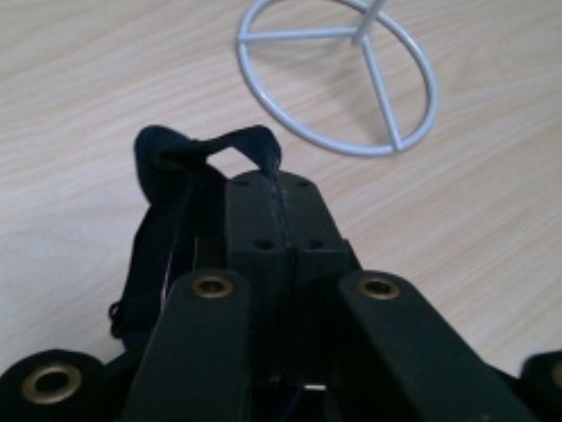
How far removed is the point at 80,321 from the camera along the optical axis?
0.199 metres

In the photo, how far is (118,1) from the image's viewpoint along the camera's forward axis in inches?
11.27

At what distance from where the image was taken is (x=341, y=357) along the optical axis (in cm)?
7.8

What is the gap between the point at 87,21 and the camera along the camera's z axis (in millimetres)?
271

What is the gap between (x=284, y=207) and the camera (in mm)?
104

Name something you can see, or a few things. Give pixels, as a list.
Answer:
- thin black strap (191, 169)

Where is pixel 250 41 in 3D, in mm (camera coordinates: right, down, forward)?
(-19, -103, 302)

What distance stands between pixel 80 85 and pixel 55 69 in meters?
0.016

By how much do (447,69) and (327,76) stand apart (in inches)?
3.98

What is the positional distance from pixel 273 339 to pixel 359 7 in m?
0.321

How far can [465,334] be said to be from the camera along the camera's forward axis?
0.868 feet

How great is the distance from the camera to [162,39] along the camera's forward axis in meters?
0.284

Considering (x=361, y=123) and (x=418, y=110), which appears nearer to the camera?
(x=361, y=123)

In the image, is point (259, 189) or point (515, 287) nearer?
point (259, 189)

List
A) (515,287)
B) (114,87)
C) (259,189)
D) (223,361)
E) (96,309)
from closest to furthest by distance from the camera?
(223,361) < (259,189) < (96,309) < (114,87) < (515,287)

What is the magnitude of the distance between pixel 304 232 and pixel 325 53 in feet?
0.839

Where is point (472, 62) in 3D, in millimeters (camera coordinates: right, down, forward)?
(139, -109, 376)

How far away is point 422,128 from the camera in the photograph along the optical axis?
31.6 centimetres
